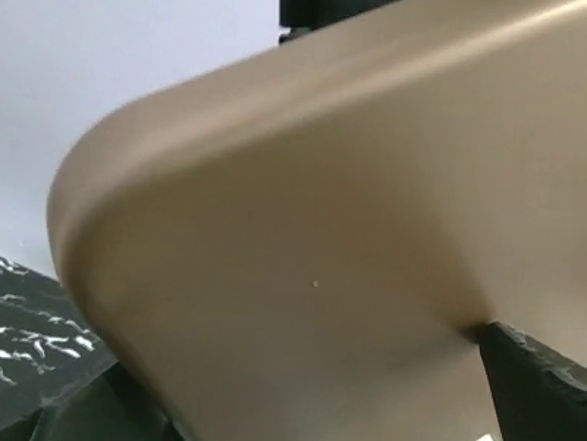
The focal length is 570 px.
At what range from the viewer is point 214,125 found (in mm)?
81

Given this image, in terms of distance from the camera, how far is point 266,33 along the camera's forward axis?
0.71 m

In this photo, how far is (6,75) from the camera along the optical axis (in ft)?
2.16

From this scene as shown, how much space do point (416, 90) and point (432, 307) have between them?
56 millimetres

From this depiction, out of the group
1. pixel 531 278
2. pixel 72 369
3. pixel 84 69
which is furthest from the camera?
pixel 84 69

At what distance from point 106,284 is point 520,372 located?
0.285 feet

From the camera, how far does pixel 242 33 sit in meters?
0.70

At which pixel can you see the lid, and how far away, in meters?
[426,197], 0.103 meters

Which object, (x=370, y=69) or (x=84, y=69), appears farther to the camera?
(x=84, y=69)

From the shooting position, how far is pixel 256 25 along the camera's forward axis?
704 mm

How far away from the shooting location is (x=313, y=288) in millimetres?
105

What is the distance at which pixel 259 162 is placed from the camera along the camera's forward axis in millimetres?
84

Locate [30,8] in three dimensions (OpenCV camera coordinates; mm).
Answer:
(-272, -219, 630)

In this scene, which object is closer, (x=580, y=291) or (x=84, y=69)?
(x=580, y=291)

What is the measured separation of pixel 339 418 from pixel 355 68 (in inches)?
3.50

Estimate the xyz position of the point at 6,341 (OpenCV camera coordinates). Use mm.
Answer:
(-309, 132, 632)

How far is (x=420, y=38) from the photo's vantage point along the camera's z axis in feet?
0.29

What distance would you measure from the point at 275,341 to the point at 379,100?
0.05 m
